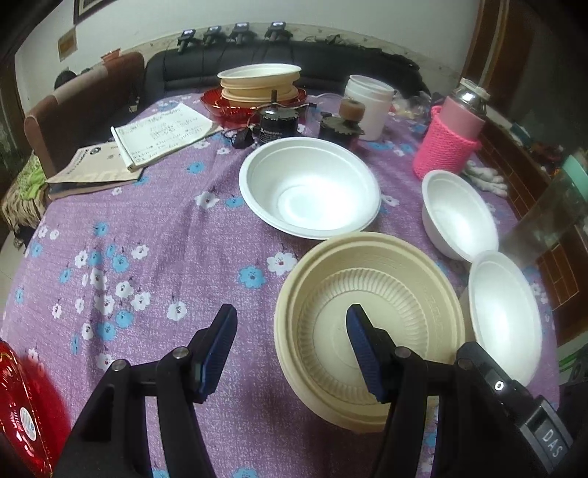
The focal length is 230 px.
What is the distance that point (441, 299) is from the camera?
0.15 meters

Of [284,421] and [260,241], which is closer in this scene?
[284,421]

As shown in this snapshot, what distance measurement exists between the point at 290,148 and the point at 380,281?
0.16 m

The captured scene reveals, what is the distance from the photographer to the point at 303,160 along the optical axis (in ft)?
0.78

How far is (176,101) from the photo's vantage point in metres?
0.42

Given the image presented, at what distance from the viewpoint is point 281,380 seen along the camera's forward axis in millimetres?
148

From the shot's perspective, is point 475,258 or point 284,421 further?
point 475,258

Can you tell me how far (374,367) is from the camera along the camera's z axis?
0.245 ft

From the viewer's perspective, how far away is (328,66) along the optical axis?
971 millimetres

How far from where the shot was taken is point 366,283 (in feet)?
0.62

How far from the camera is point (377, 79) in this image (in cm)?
99.6

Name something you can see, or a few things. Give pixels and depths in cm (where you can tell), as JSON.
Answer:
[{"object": "purple flowered tablecloth", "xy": [154, 235], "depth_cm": 20.9}, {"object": "red plate", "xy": [26, 415]}, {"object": "ribbed beige bowl", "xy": [395, 300], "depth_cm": 18.5}, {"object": "large white bowl", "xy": [308, 191], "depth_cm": 24.7}, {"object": "pink knitted sleeve", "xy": [448, 146], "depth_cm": 24.0}, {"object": "white tub", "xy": [367, 103]}]

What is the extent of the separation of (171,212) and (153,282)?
0.09 meters

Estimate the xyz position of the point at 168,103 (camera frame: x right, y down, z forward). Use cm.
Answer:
(-30.1, -35.6, 41.3)

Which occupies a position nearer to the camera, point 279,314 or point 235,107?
point 279,314

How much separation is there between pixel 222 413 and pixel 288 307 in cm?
9.8

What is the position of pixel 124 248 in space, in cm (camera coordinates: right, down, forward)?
(-17.8, 0.0, 19.5)

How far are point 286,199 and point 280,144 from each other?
0.06 meters
